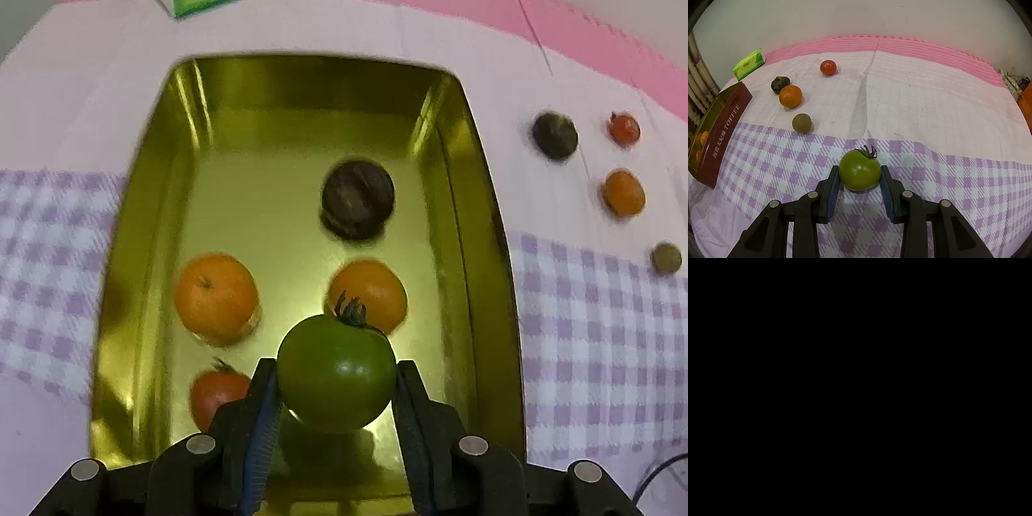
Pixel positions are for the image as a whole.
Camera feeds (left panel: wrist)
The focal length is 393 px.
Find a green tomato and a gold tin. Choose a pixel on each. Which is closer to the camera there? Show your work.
Green tomato: pixel (337, 380), depth: about 10.3 cm
Gold tin: pixel (486, 244), depth: about 18.6 cm
Depths: 10.3 < 18.6
Answer: green tomato
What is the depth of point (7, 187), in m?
0.210
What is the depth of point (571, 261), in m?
0.226
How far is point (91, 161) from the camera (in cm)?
22.2
